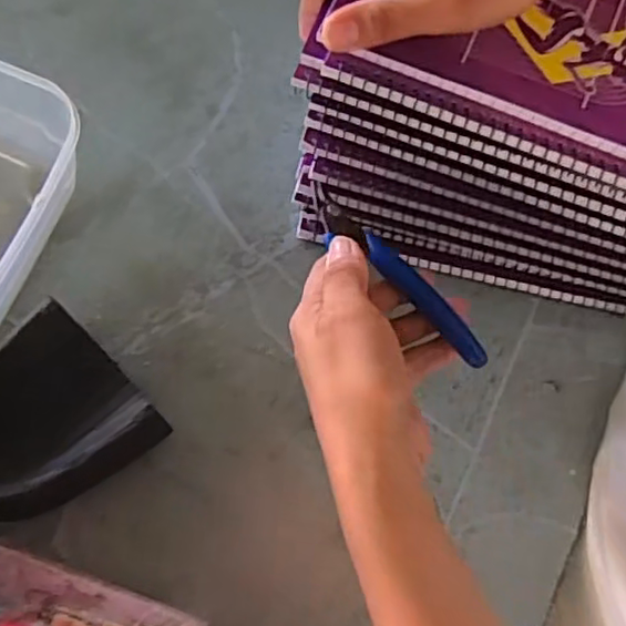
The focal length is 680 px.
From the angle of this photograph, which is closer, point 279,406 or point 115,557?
point 115,557

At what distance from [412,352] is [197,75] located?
22.9 cm

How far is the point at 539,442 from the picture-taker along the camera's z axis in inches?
15.68

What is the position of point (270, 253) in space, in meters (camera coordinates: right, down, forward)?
(-0.029, -0.036, 0.411)

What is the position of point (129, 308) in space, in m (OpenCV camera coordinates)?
(-0.111, -0.002, 0.391)

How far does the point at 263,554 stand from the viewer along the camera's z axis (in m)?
0.357

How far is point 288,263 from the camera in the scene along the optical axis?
410 millimetres

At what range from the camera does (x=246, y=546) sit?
357 millimetres

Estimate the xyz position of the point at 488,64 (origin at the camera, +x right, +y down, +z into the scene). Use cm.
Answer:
(7.7, -11.3, 33.0)

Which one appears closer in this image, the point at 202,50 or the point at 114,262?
the point at 114,262

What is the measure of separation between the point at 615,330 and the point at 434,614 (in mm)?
226

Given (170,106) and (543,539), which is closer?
(543,539)

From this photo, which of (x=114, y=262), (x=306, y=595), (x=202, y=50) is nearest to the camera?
(x=306, y=595)

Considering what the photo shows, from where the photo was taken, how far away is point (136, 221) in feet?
1.333

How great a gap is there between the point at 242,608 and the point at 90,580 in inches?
3.14

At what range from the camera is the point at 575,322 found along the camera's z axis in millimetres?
422

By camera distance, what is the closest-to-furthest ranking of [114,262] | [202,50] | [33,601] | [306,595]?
1. [33,601]
2. [306,595]
3. [114,262]
4. [202,50]

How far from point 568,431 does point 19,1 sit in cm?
44.4

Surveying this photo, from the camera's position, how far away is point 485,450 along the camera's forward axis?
39.3 centimetres

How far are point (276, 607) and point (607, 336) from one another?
0.244 metres

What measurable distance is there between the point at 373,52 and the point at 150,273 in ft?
0.572

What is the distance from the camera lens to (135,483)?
14.04 inches

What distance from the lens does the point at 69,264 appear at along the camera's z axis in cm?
39.2
